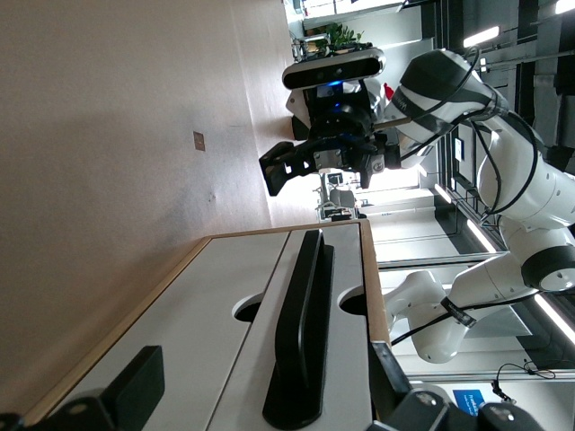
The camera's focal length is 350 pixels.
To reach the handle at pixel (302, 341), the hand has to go right.
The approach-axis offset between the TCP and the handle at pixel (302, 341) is 14 mm.
